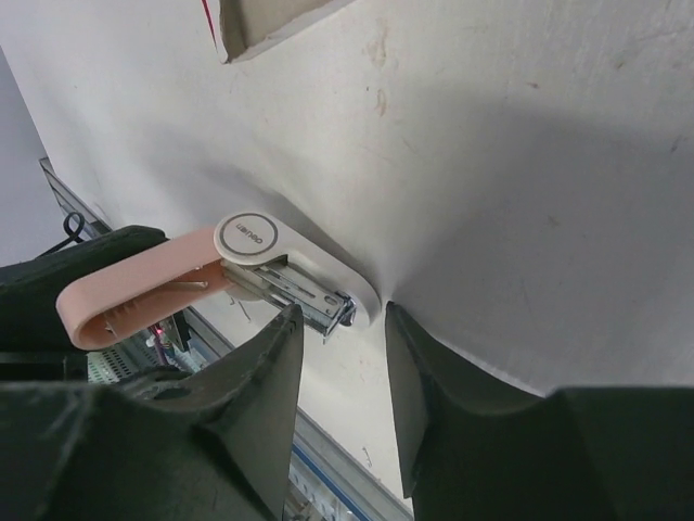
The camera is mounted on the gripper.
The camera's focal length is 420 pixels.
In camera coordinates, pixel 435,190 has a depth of 116 mm.
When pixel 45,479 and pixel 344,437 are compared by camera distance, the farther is pixel 344,437.
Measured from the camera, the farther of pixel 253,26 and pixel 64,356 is pixel 64,356.
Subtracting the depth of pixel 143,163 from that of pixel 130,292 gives -140 mm.
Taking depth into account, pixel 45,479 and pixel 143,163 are 286 mm apart.
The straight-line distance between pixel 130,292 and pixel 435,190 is 103 mm.
